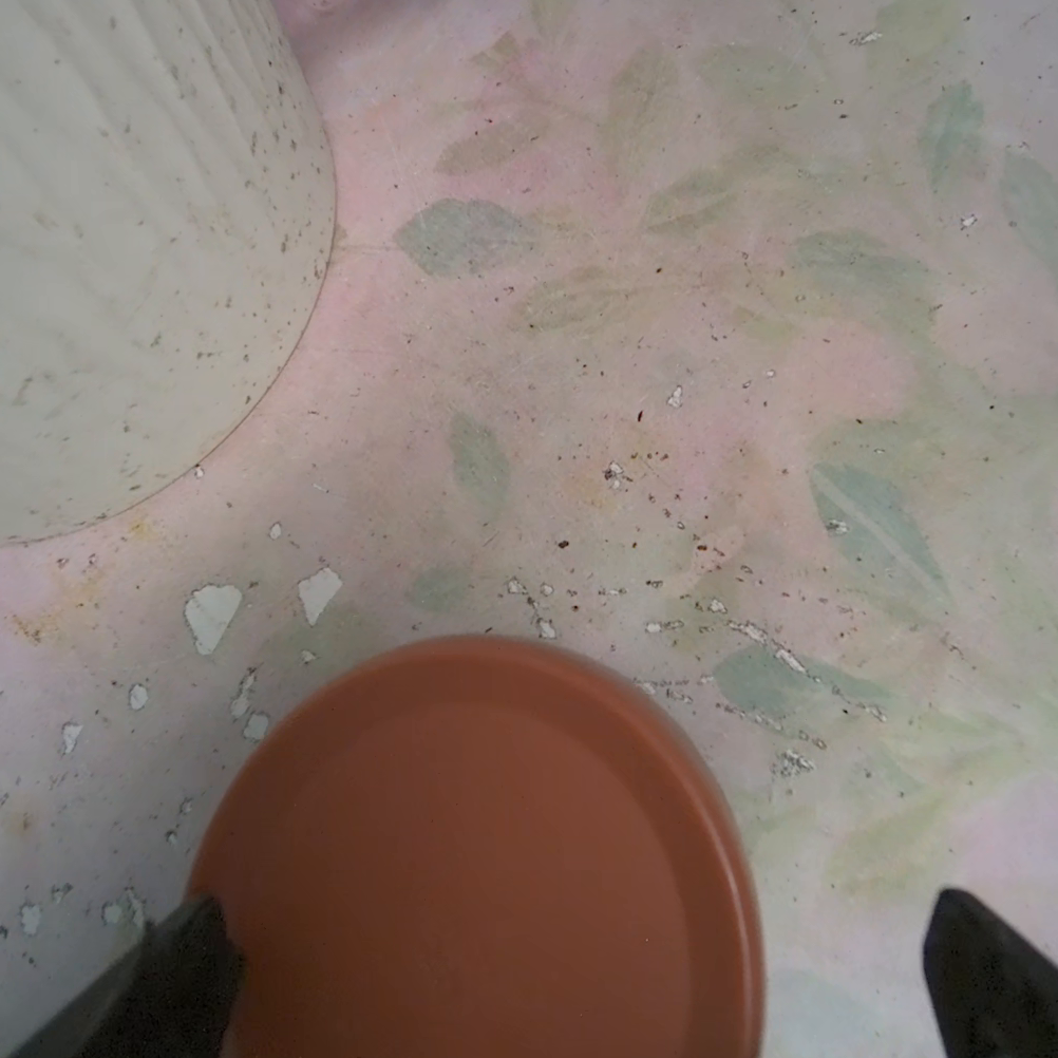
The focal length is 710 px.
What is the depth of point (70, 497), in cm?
21.5
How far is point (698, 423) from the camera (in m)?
0.22
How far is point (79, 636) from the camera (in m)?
0.23
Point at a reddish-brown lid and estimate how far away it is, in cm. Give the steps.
Location: (474, 863)
Edge pixels: (196, 863), (743, 863)
Apparent span = 743 − 196 = 547 px
Actual span ≈ 7.8 cm
Depth = focal length × actual span ÷ apparent span = 710 × 7.8 ÷ 547 = 10.1 cm
